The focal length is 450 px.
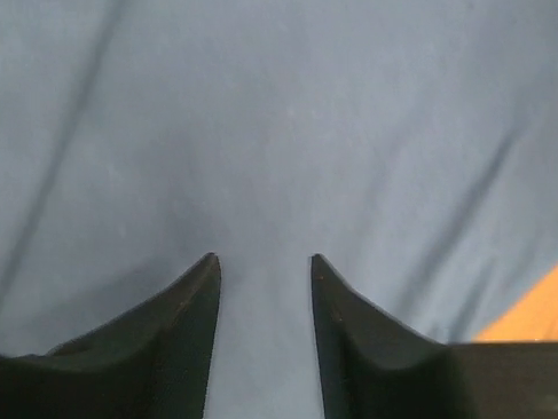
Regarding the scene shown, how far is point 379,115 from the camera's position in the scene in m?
0.224

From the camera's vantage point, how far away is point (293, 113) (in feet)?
0.671

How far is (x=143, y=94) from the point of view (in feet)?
0.578

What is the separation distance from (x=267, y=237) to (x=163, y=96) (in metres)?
0.075

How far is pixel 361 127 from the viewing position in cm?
22.0

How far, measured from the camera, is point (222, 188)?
0.193 meters

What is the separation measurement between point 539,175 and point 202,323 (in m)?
0.253

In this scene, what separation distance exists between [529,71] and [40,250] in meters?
0.279

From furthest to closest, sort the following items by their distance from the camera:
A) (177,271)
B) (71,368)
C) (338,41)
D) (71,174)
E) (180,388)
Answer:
1. (338,41)
2. (177,271)
3. (71,174)
4. (180,388)
5. (71,368)

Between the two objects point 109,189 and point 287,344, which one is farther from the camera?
point 287,344

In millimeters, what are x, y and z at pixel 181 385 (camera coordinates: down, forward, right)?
(35, 90, -20)

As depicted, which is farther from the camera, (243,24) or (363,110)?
(363,110)

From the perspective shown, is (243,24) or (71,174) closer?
(71,174)

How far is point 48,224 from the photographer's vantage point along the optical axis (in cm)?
16.5

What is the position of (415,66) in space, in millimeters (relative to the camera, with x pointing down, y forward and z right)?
(-74, 231, 71)

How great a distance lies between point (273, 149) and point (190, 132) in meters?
0.038

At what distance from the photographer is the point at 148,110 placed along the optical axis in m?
0.177

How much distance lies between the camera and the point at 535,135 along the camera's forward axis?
0.275 metres

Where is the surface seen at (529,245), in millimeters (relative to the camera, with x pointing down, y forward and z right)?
(23, 281, 159)

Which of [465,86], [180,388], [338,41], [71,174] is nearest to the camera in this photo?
[180,388]

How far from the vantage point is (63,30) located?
162 millimetres

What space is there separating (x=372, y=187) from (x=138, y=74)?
0.122m

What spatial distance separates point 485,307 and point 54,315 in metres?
0.232
